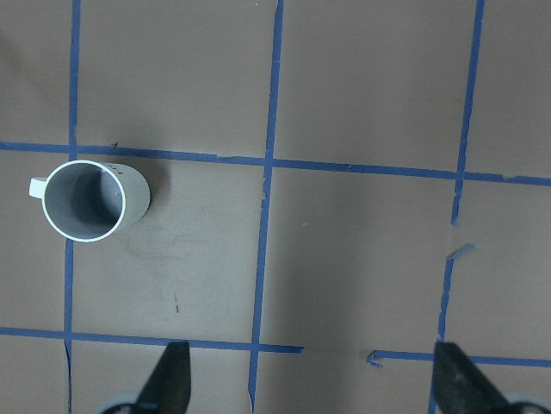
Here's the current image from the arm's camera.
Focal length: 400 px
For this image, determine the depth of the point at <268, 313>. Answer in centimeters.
About 50.6 cm.
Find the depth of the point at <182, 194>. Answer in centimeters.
About 49.0 cm.
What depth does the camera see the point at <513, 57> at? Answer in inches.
About 18.9 in.
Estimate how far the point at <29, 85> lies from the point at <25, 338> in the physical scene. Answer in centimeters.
About 31.3 cm.
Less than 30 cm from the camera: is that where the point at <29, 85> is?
Nope.
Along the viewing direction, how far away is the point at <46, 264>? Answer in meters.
About 0.496 m.
